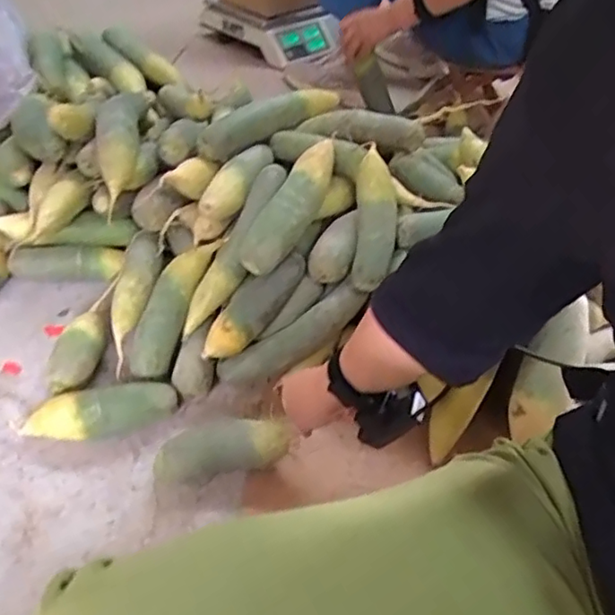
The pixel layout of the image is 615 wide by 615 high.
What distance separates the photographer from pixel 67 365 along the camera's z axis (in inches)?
31.23

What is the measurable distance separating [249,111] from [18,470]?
0.588 metres

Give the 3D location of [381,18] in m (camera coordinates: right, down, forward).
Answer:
(0.149, -0.582, 1.231)

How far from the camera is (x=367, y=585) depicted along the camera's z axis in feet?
0.857

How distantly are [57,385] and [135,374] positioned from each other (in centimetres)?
9.8

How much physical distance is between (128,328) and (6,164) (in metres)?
0.336

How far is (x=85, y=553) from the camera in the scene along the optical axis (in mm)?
661

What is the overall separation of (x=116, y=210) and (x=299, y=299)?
30.1 cm

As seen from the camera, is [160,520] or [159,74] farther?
[159,74]

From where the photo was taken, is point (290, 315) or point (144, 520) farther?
point (290, 315)

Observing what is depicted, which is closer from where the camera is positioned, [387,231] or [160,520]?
[160,520]

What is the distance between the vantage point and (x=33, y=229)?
2.996 ft

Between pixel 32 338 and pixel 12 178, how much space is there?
0.251 meters

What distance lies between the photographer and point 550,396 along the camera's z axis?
2.443 feet

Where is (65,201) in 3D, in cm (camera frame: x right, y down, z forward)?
(-34.4, -15.1, 87.1)

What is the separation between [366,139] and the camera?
89.2 cm

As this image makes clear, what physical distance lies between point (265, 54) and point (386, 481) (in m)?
1.153

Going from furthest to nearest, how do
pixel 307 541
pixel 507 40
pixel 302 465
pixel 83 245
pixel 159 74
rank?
pixel 159 74 → pixel 507 40 → pixel 83 245 → pixel 302 465 → pixel 307 541

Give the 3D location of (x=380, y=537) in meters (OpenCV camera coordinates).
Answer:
(0.033, 0.104, 0.277)

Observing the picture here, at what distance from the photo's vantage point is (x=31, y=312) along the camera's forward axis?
2.980ft

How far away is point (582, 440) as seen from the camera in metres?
0.385

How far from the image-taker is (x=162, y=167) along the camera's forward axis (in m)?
0.942

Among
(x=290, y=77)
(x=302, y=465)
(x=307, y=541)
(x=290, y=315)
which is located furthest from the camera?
(x=290, y=77)
